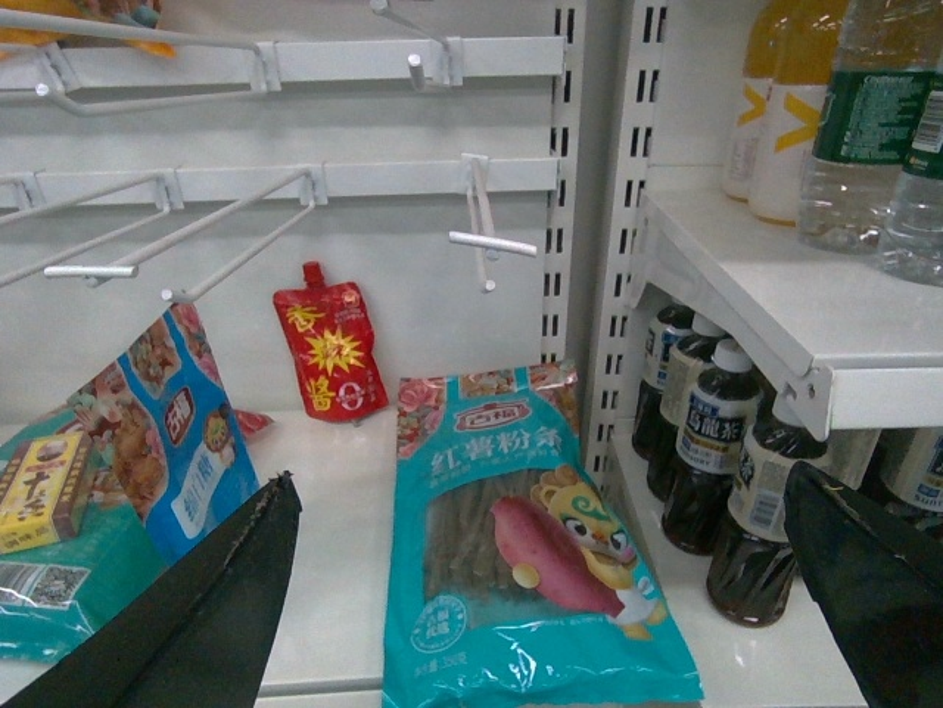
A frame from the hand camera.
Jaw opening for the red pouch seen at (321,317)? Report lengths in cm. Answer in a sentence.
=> The width of the red pouch seen at (321,317) is 8.9 centimeters.
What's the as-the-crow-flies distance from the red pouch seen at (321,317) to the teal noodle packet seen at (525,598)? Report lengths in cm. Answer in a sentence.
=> In the real scene, the red pouch seen at (321,317) and the teal noodle packet seen at (525,598) are separated by 36.2 centimeters, point to point.
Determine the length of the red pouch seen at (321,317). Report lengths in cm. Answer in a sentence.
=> At its longest, the red pouch seen at (321,317) measures roughly 17.7 centimeters.
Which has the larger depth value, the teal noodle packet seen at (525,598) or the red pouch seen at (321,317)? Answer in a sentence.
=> Between the teal noodle packet seen at (525,598) and the red pouch seen at (321,317), the one lying at greater depth is the red pouch.
